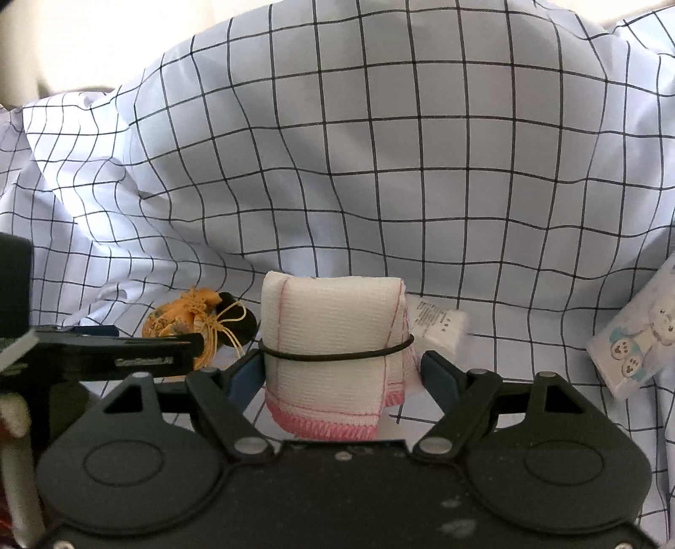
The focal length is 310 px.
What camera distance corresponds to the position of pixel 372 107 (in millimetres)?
170

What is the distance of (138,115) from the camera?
0.18m

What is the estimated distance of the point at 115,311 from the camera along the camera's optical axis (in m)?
0.30

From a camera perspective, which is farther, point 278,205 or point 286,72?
point 278,205

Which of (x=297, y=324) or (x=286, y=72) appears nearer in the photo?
(x=297, y=324)

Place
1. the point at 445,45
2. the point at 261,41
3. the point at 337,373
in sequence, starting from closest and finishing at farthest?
the point at 337,373
the point at 445,45
the point at 261,41

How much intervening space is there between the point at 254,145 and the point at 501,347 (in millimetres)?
246

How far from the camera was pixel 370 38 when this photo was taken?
144 millimetres

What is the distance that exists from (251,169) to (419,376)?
0.579 feet

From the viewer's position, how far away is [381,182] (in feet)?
0.64

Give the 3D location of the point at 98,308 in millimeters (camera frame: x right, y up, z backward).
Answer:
(-301, -37, -293)

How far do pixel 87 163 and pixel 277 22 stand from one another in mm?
254

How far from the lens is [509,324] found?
9.11 inches

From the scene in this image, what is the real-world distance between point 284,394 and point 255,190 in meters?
0.16

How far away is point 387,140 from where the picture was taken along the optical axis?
7.07 inches

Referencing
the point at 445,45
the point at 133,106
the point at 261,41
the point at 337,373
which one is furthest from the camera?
the point at 133,106

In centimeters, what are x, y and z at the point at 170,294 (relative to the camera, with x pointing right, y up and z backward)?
(-19.6, -1.8, -31.2)

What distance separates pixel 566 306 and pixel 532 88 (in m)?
0.16

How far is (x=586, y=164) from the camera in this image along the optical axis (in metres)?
0.14

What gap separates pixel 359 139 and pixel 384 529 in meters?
0.19

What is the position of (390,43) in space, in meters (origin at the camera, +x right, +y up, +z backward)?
(0.026, 0.135, -0.143)

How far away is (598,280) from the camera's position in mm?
173

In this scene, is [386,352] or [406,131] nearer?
[386,352]
